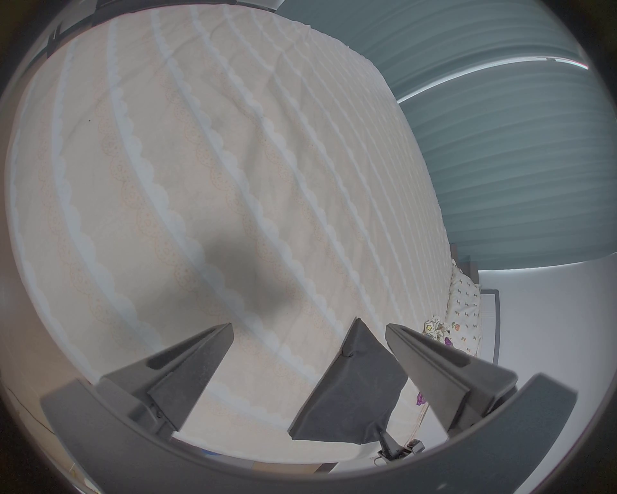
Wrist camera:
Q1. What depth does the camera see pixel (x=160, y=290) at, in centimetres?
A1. roughly 10.4 cm

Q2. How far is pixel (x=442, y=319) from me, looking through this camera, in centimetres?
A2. roughly 80.9 cm

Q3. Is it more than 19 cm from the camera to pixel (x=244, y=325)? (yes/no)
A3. no

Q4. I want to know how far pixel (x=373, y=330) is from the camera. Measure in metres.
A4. roughly 0.288 m

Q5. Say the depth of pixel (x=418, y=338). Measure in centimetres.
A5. roughly 6.4 cm

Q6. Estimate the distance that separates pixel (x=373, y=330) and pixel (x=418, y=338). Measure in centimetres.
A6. roughly 26.3 cm

